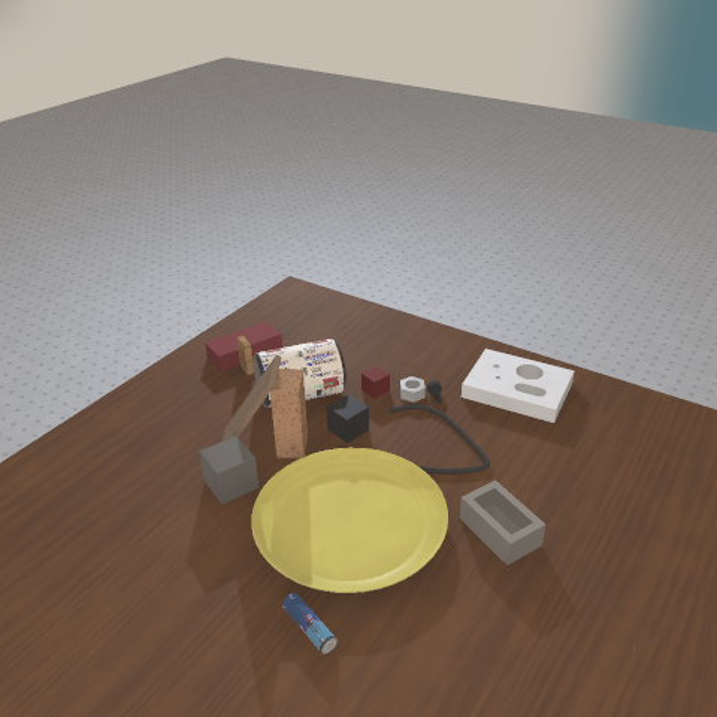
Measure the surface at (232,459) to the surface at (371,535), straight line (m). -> 0.178 metres.
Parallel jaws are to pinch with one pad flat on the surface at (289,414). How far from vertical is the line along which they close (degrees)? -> 90°.
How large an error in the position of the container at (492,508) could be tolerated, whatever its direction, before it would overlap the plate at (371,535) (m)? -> 0.015 metres.
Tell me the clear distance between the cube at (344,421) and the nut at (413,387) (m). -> 0.076 metres.
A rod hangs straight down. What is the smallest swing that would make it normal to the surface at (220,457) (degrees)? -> 0°.
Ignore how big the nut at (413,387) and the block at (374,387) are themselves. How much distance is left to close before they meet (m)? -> 0.014 metres.
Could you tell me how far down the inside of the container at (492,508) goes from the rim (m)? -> 0.023 metres.
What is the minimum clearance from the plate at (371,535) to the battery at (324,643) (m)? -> 0.009 metres.
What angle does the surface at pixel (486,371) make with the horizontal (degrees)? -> 1°.
